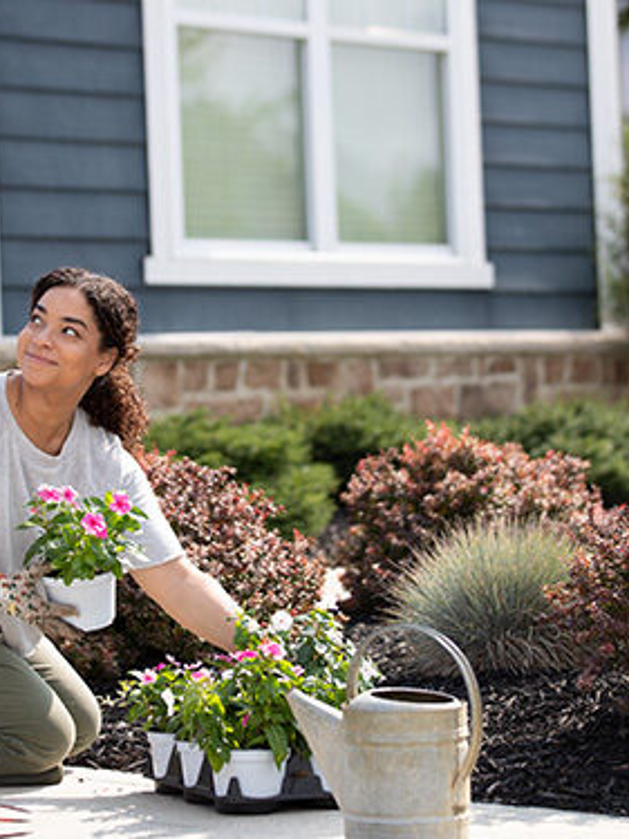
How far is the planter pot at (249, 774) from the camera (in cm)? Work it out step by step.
Endpoints: (212, 775), (285, 775)
True size ≈ 16.4 cm
Apparent size = 285 − 212 = 73 px
Focal length ≈ 1640 px
Depth = focal length × true size / apparent size = 1640 × 16.4 / 73 = 368.4 cm
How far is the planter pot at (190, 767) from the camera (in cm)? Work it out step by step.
Endpoints: (184, 741), (192, 788)
True size ≈ 11.1 cm
Apparent size = √((192 − 184)² + (788 − 741)²) = 48 px
Depth = focal length × true size / apparent size = 1640 × 11.1 / 48 = 379.2 cm
